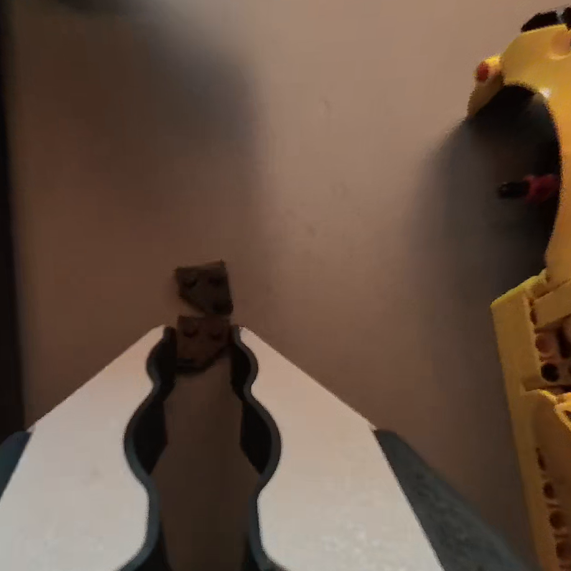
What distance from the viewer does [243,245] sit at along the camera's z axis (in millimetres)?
167

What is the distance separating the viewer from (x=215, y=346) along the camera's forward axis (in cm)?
14.8

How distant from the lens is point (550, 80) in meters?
0.154

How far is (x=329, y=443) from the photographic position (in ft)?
0.295

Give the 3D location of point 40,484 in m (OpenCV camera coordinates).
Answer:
(-0.041, 0.033, 0.072)

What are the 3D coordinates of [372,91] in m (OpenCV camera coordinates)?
(0.027, -0.062, 0.198)

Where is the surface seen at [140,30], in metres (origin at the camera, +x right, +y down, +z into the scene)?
(-0.054, -0.086, 0.193)

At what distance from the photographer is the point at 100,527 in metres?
0.066

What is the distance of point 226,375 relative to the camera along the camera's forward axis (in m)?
0.149

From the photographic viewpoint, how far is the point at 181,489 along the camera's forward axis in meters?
0.133

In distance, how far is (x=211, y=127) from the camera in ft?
0.598

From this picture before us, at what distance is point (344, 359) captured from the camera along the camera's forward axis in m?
0.157
